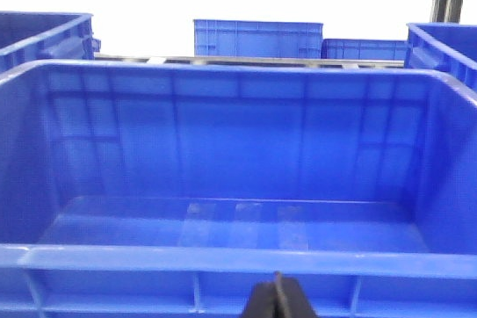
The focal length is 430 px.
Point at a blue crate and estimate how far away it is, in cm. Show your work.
Pixel: (232, 38)
Endpoints: (195, 37), (322, 41)
Apparent size = √((322 - 195)² + (41 - 37)²) = 127 px
Real size ≈ 36.0 cm
Depth = focal length · real size / apparent size = 430 · 36.0 / 127 = 121.9 cm
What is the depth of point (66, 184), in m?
0.479
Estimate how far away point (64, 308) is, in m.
0.190
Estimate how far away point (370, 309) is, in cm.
19.3
